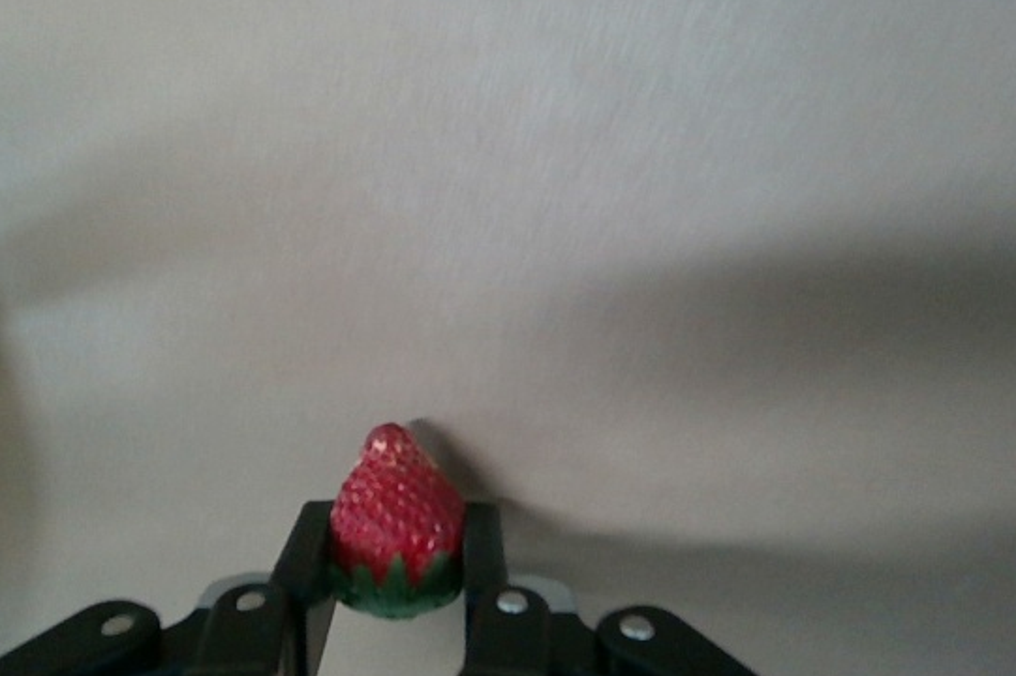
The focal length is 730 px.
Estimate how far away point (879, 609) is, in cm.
13.6
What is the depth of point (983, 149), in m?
0.119
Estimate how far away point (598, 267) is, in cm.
14.7
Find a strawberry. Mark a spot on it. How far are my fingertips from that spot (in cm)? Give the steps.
Where the fingertips would meet: at (403, 547), depth: about 16.4 cm
Strawberry: at (399, 513), depth: about 14.2 cm
Forward = object depth - fingertip depth = 14.2 - 16.4 = -2.2 cm
Right of the fingertips: about 0.1 cm
Down from the fingertips: about -1.5 cm
Straight-line distance = sqrt(forward^2 + right^2 + down^2) = sqrt((-2.2)^2 + 0.1^2 + (-1.5)^2) = 2.7 cm
